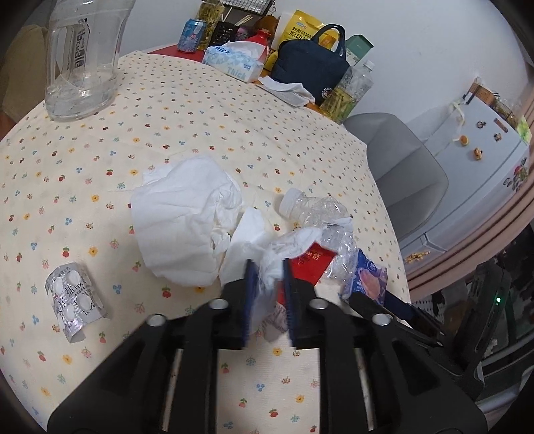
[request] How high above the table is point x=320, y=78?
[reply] 3.3 inches
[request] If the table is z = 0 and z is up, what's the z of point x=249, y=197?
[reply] 0.0 inches
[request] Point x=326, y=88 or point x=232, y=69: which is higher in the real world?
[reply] Point x=326, y=88
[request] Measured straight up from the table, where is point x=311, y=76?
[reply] 3.0 inches
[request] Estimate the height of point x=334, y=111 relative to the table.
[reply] 1.1 inches
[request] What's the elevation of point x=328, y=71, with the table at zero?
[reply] 4.7 inches
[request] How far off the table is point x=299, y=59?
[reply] 4.1 inches
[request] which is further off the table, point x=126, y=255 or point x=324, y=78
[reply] Point x=324, y=78
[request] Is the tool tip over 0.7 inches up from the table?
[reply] Yep
